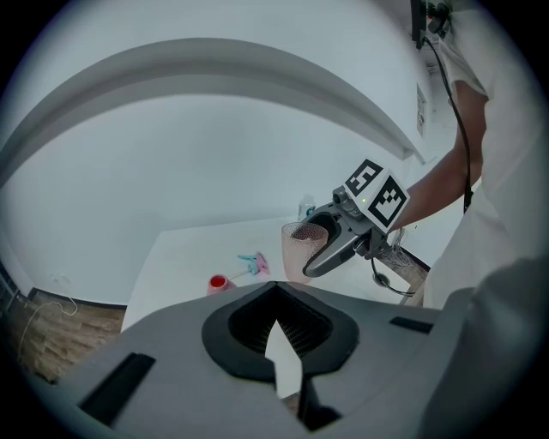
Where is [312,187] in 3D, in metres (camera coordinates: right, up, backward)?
(0.220, 0.189, -0.724)

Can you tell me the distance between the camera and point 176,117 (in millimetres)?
347

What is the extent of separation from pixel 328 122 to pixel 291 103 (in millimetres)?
236

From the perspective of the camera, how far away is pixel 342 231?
172mm

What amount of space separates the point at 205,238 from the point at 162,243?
0.589 ft

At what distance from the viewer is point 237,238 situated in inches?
19.44

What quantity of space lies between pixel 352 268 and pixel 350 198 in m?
0.333

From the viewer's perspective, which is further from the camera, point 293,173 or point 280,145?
point 293,173

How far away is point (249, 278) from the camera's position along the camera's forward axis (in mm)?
330

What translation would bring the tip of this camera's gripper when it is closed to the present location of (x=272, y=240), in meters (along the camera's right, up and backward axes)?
(-0.018, -0.030, -0.396)

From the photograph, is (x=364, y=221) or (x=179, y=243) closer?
(x=364, y=221)

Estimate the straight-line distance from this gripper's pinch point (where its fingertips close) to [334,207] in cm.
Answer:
16.2

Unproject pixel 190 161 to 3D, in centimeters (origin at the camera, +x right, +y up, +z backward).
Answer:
(-34.6, 23.7, -44.5)

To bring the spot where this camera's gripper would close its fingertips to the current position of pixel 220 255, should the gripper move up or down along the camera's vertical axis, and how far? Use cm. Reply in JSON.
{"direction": "down", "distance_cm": 6.7}

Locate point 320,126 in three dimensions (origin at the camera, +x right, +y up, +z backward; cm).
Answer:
(23.9, 49.3, -57.3)

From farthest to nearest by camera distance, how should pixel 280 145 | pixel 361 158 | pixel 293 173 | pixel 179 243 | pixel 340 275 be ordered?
pixel 361 158, pixel 293 173, pixel 280 145, pixel 179 243, pixel 340 275

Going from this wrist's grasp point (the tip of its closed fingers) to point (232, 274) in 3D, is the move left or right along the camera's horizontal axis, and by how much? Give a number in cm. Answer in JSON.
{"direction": "left", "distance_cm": 12.6}

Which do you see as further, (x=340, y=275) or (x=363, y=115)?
(x=363, y=115)

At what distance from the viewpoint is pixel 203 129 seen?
410mm

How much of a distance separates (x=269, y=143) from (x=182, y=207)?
0.491 meters

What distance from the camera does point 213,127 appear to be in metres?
0.420

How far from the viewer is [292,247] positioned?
0.192 meters

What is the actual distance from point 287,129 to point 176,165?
20.19 inches

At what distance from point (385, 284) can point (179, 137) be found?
909 mm

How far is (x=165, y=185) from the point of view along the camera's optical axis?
17.31 inches

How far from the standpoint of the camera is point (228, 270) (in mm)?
349

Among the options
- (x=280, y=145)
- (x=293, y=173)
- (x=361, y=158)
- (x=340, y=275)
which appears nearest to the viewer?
(x=340, y=275)
